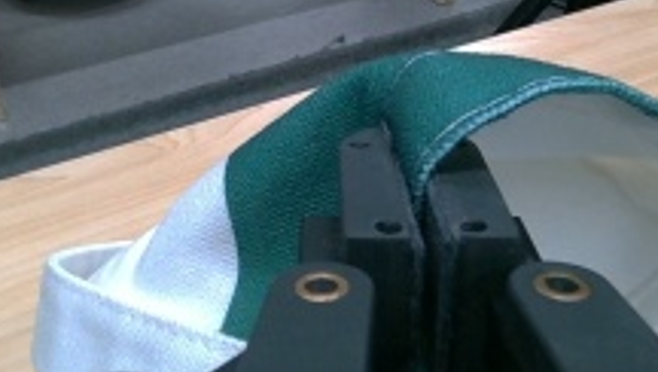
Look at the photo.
From the camera's point of view, which is nearer: the spot at pixel (534,50) or the spot at pixel (74,7)?
=> spot at pixel (534,50)
What's the camera's distance to the spot at pixel (159,10)? In m, please. Just the number.
=> 1.82
So how far away from us is the spot at pixel (4,163) in this picture? In m, please. Just the number.
=> 1.42
Compare the depth of the spot at pixel (397,333) and the spot at pixel (412,28); which is closer to the camera?
=> spot at pixel (397,333)
Estimate the distance from the camera to the spot at pixel (159,129). In m, please. Just the number.
=> 1.47
What's the distance between the spot at pixel (159,10) and the spot at pixel (4,163)? In m, please. Just the number.
=> 0.63
Roughly how far is the spot at pixel (397,333) from the spot at pixel (534,50) in the actual scene? In m, please. Just the number.
=> 0.55
What is the true 3D distance from the spot at pixel (74,7) to the spot at pixel (412,28)? In m, please. Just the number.
=> 0.95
